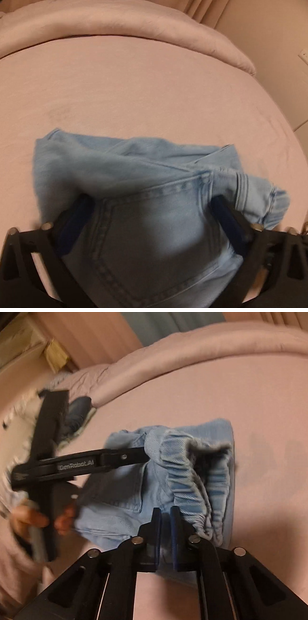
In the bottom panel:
distance camera the surface at (245, 509)
10.0 cm

Would the pants @ (179, 466) be more than 8 cm from the camera in this shot?
yes

Could you estimate how far the surface at (115, 506) is from the camera?
16.3 cm

